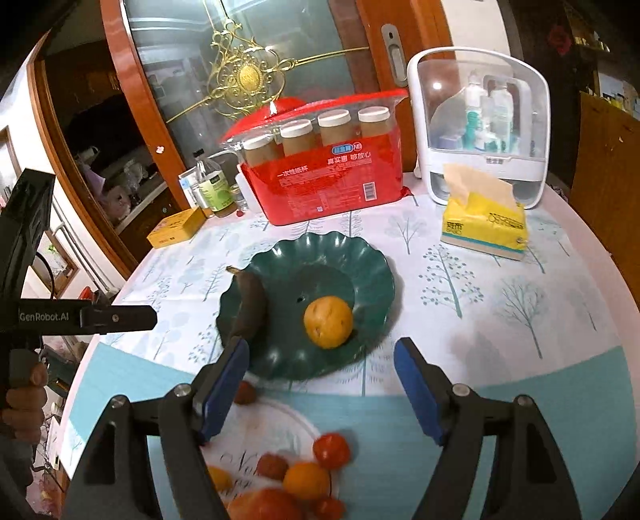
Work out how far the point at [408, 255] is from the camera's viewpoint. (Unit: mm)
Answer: Approx. 343 millimeters
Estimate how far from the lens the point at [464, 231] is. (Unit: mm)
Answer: Approx. 304 millimeters
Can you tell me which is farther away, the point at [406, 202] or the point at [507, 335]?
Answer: The point at [406, 202]
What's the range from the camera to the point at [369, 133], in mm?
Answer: Approx. 349 millimeters
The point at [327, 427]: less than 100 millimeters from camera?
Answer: No
